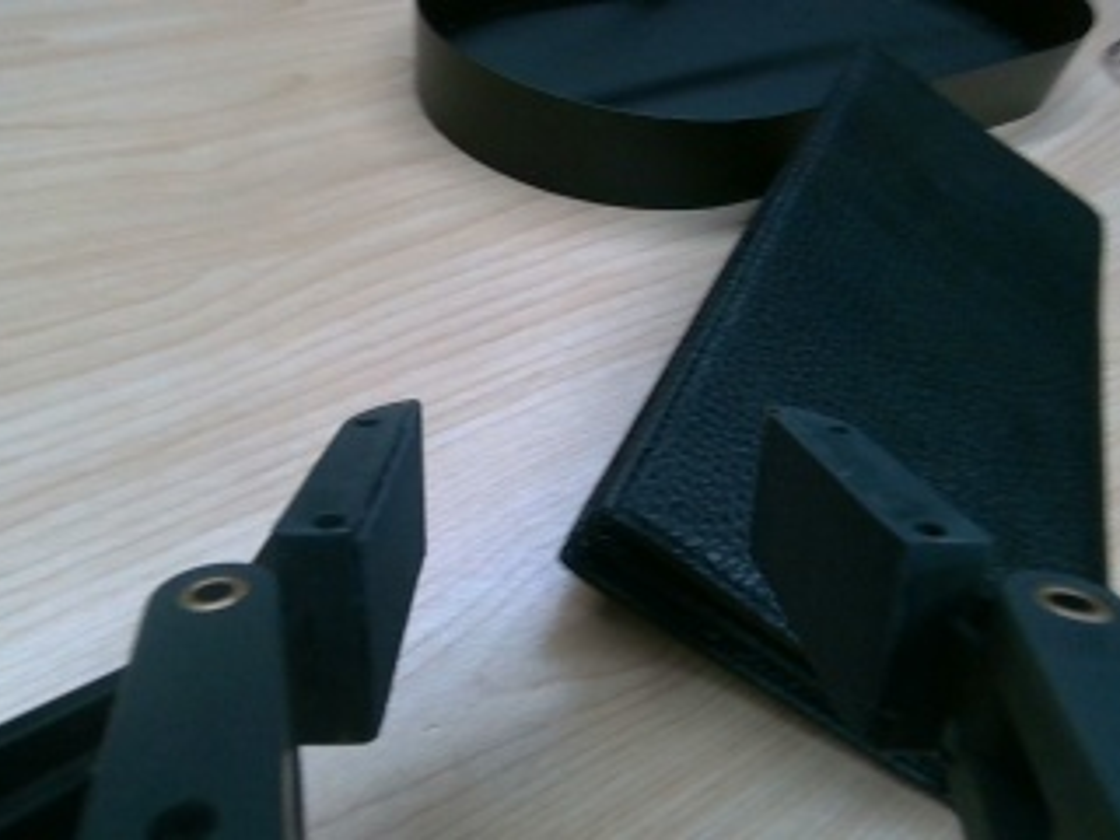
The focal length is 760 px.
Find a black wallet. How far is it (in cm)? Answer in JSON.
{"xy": [901, 309], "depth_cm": 17.5}
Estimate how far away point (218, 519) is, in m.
0.151
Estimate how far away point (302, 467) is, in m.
0.161
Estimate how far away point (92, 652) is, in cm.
13.2
